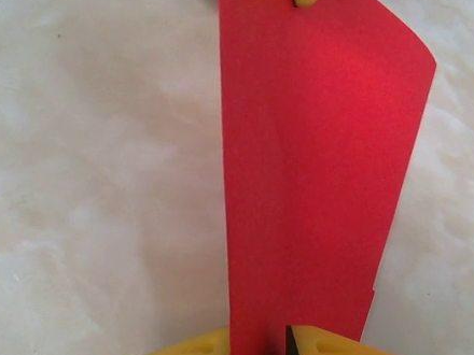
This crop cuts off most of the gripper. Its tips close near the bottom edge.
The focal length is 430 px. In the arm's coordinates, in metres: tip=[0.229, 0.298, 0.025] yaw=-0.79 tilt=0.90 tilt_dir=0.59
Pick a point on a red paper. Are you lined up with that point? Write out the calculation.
Red paper: at (325, 80)
Where the gripper would land if lowered straight down: (268, 346)
Error right in the picture ≈ 0.021 m
Error up in the picture ≈ 0.081 m
Picture right, in the arm's axes = (cos(yaw), sin(yaw)) = (cos(-0.79), sin(-0.79)) = (0.704, -0.710)
Picture up, in the arm's axes = (-sin(yaw), cos(yaw)) = (0.710, 0.704)
Move = error right × picture right + error up × picture up = 0.021 × (0.704, -0.710) + 0.081 × (0.710, 0.704) = (0.072, 0.042) m
New position = tip + move = (0.229, 0.298) + (0.072, 0.042) = (0.301, 0.340) m
Length of the move = √(0.072² + 0.042²) = 0.083 m
Lined up (within 0.02 m)? 0.083 ≥ 0.02, so no
